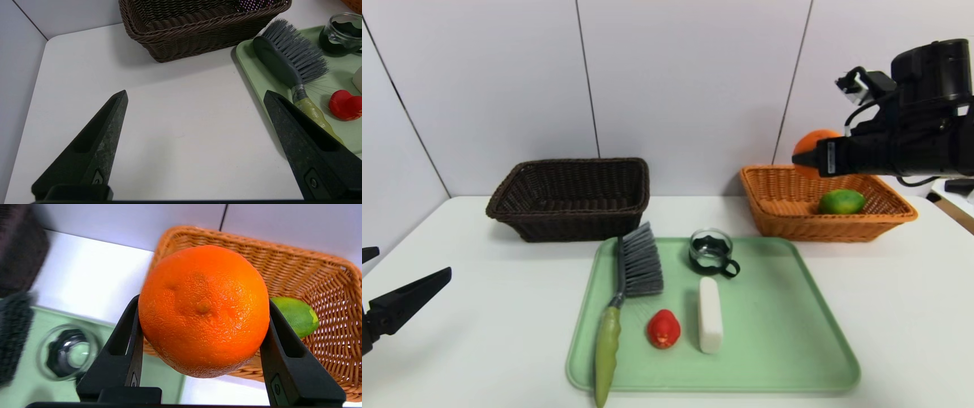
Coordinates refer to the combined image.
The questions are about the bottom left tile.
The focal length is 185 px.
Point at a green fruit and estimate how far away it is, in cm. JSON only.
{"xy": [297, 315], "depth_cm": 24.8}
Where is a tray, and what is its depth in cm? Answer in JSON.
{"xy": [22, 391], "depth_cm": 27.7}
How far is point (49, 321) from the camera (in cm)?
32.0
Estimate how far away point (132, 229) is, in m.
0.337
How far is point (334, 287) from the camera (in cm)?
27.8
